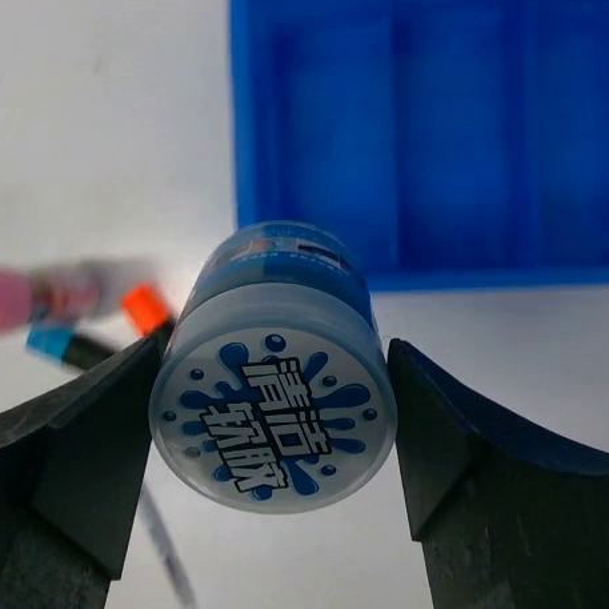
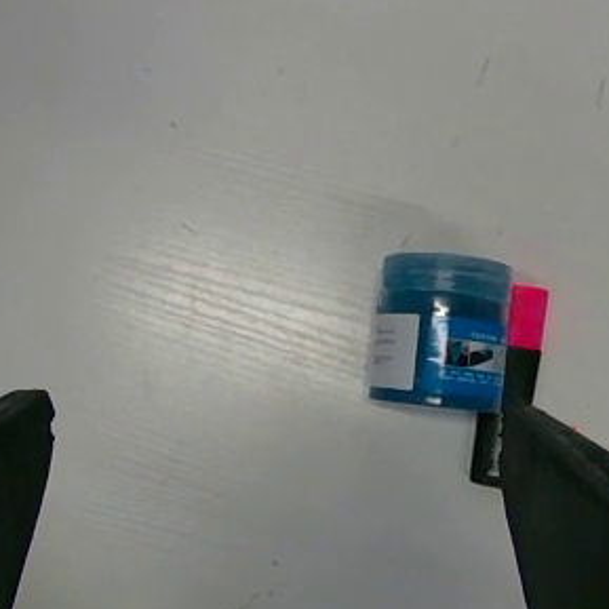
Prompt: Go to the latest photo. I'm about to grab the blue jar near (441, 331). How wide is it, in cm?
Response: 6.2 cm

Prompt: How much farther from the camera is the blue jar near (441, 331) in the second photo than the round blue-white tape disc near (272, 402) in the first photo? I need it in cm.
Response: 25.1 cm

